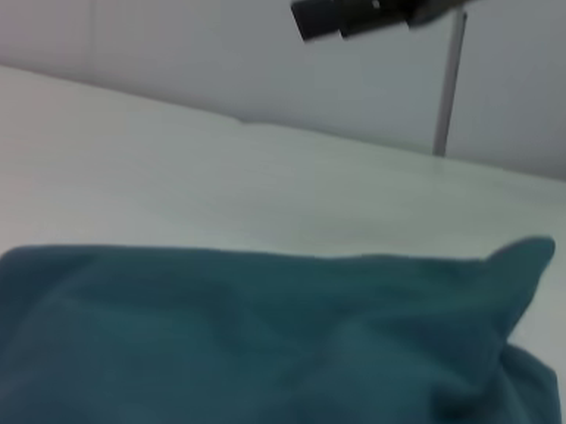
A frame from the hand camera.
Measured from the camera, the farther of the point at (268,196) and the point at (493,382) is the point at (268,196).
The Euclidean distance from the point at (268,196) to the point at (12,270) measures 316 millimeters.
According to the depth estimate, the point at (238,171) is 709 millimeters from the camera.
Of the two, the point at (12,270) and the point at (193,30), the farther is the point at (193,30).
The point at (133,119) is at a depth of 832 millimeters.
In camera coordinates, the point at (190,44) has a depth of 898 millimeters.
